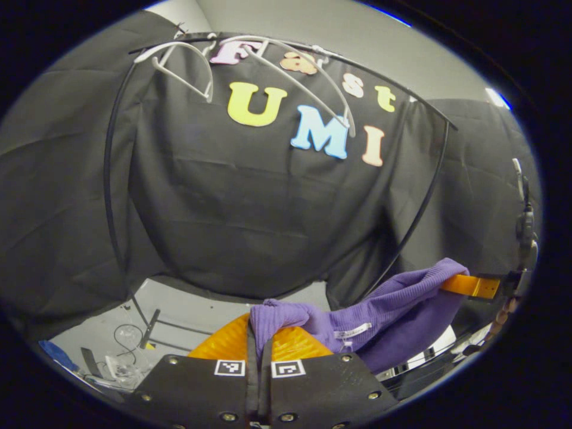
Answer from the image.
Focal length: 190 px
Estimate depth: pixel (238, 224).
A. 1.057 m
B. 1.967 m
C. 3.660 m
A
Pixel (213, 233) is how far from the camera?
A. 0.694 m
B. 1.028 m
B
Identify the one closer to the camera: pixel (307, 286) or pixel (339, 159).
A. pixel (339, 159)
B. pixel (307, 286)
A
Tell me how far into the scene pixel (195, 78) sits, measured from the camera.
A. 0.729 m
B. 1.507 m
A
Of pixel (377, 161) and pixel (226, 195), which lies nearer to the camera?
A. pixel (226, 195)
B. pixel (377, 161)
A
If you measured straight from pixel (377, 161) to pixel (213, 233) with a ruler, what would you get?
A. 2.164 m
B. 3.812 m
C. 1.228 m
C
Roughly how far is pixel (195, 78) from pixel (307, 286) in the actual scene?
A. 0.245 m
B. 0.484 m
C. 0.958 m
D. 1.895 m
D
